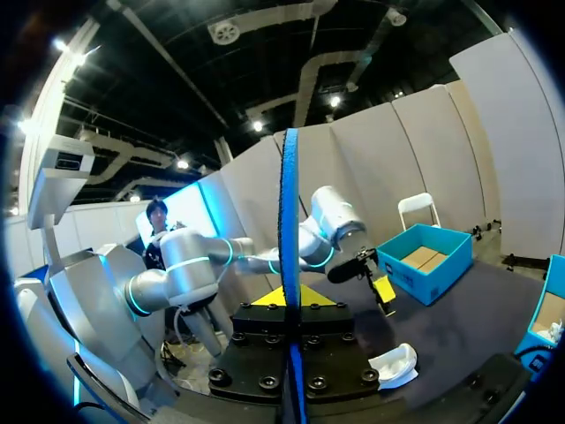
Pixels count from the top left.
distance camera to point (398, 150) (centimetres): 176
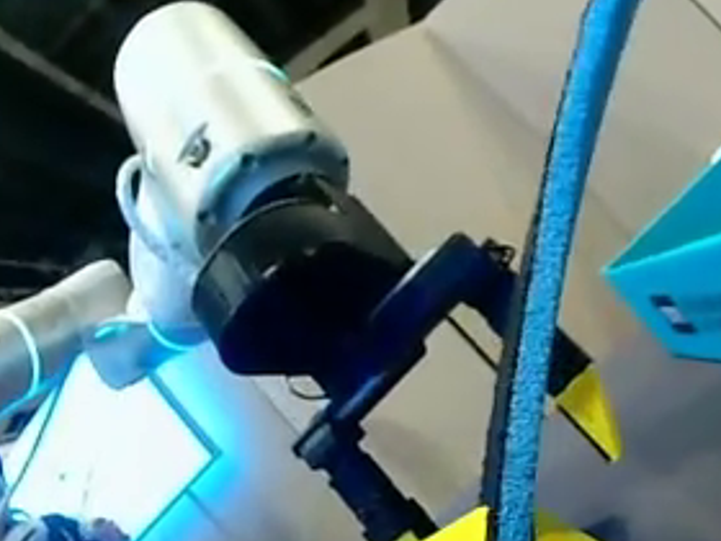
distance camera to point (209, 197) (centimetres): 25
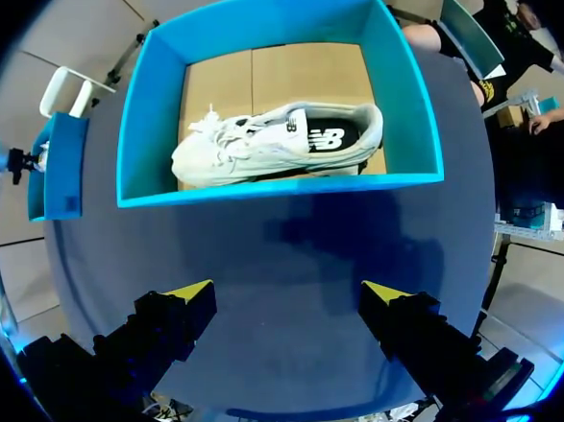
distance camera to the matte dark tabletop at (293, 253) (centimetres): 31
